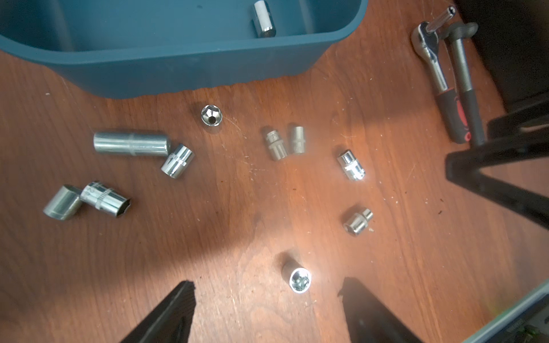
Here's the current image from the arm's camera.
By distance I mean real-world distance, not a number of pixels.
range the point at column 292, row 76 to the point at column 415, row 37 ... 17.8 cm
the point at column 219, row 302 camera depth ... 16.5 cm
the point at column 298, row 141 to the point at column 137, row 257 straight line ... 16.5 cm
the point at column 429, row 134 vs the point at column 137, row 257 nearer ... The point at column 137, row 257
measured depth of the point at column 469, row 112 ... 25.1 cm
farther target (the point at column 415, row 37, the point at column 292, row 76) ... The point at column 415, row 37
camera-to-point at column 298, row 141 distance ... 18.7 cm
